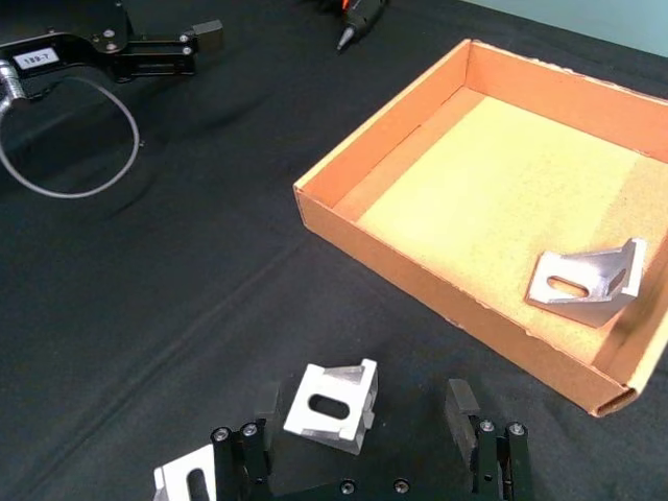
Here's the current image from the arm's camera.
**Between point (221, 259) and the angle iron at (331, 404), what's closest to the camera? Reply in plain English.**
The angle iron at (331, 404) is nearer.

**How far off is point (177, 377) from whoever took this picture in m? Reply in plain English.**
Roughly 0.229 m from the viewpoint.

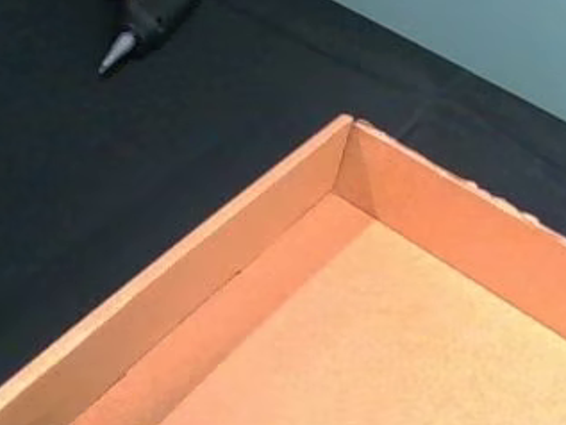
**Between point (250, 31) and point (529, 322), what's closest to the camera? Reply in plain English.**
Point (529, 322) is nearer.

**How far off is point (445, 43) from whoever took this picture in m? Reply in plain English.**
Roughly 0.726 m from the viewpoint.

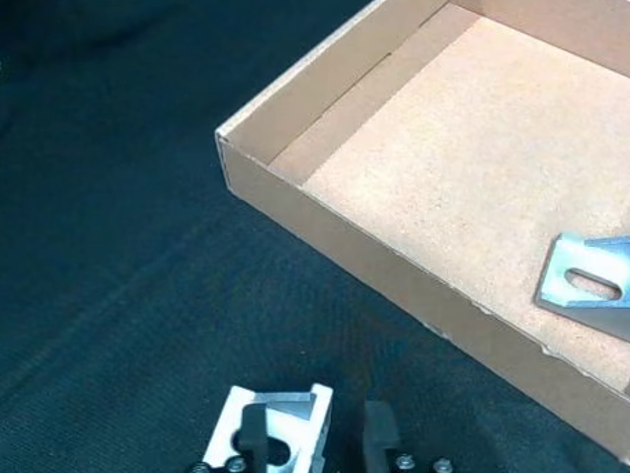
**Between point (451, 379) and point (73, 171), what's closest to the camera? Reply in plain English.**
Point (451, 379) is nearer.

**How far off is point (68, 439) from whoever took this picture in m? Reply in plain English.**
Roughly 0.198 m from the viewpoint.

